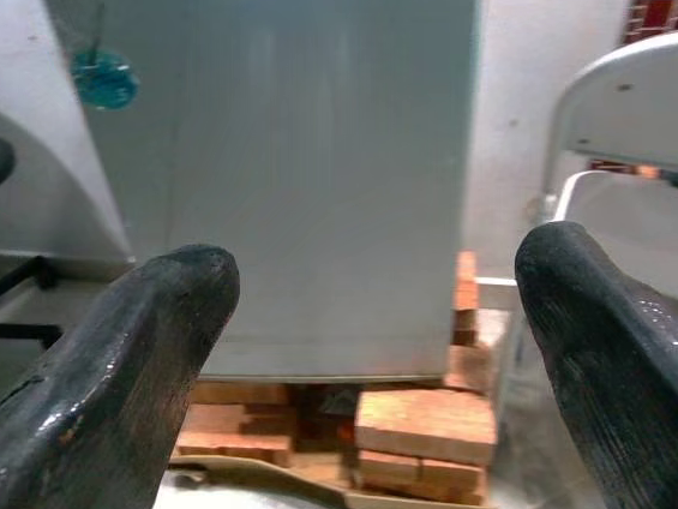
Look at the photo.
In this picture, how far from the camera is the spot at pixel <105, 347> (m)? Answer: 0.062m
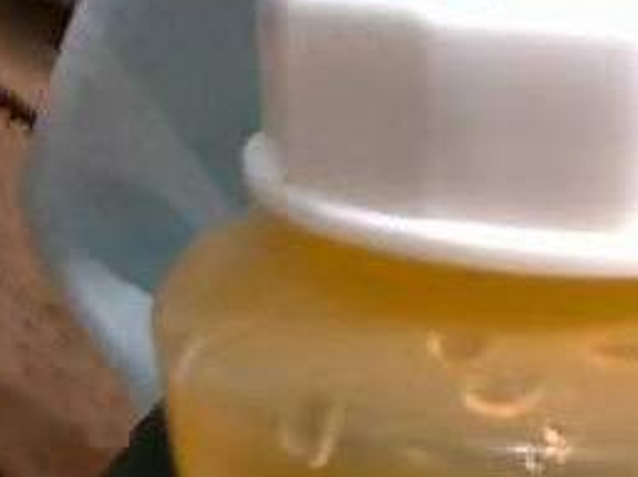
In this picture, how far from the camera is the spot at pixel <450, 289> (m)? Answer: 0.056m
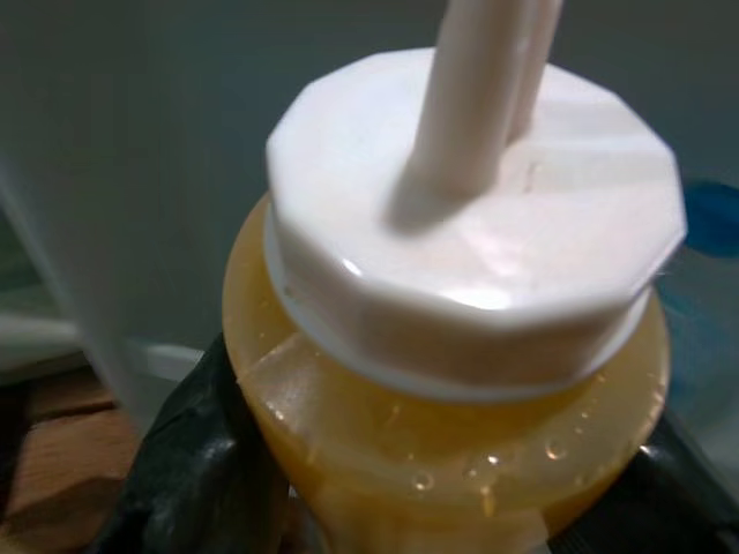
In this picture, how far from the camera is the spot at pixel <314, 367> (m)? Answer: 0.057m
